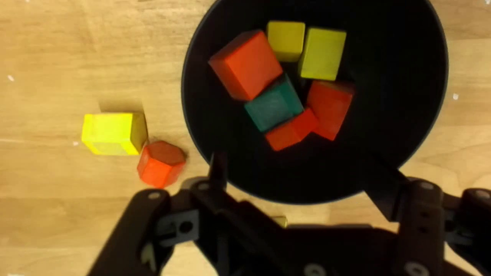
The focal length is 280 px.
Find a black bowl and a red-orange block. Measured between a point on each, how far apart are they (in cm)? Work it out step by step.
Black bowl: at (394, 62), depth: about 20.6 cm
Red-orange block: at (162, 159), depth: about 24.8 cm
Difference across the image: about 19.6 cm
Depth difference = 24.8 - 20.6 = 4.2 cm
Total distance = sqrt(difference across the image^2 + depth difference^2) = sqrt(19.6^2 + 4.2^2) = 20.0 cm
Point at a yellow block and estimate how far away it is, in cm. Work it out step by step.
Position in the image: (113, 130)
Edge pixels: (114, 113), (114, 155)
Apparent size = 155 - 113 = 42 px
Actual size: about 3.7 cm
Depth = focal length * actual size / apparent size = 280 * 3.7 / 42 = 24.7 cm
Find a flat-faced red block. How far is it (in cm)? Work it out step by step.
Position in the image: (246, 66)
Edge pixels: (222, 83), (272, 49)
Apparent size = sqrt((272 - 222)^2 + (83 - 49)^2) = 60 px
Actual size: about 4.3 cm
Depth = focal length * actual size / apparent size = 280 * 4.3 / 60 = 20.1 cm
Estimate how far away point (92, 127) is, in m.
0.232
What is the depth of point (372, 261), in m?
0.081
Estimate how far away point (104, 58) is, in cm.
24.0
